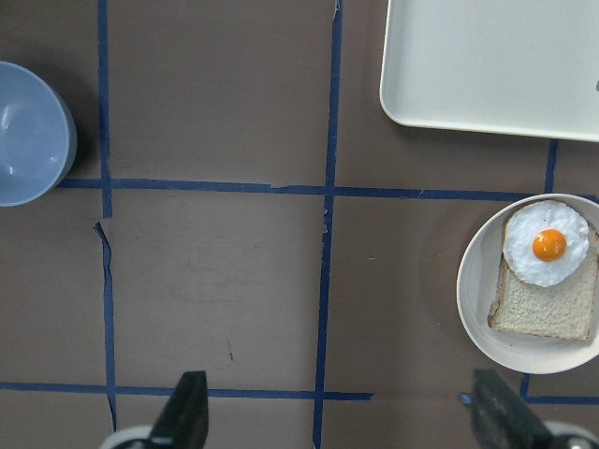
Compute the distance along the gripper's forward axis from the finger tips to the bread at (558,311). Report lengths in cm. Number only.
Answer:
31.6
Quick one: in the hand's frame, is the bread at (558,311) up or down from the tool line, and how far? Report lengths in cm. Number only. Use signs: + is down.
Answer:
7.2
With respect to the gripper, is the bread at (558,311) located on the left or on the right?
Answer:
right
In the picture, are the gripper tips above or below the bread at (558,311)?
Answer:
below
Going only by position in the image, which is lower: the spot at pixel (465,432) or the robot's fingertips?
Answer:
the spot at pixel (465,432)
